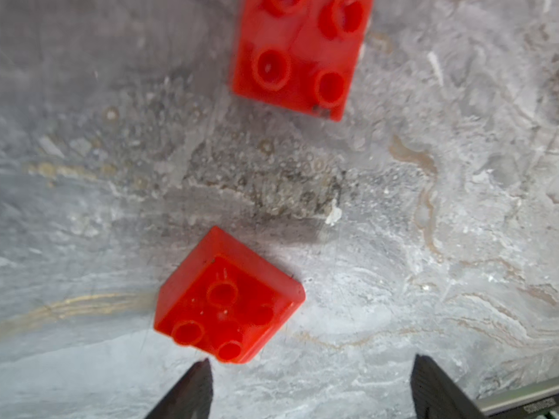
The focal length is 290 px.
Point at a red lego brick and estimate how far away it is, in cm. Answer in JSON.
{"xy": [229, 299], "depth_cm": 9.5}
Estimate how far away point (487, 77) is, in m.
0.119
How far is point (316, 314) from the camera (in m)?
0.137
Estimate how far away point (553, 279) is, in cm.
20.0
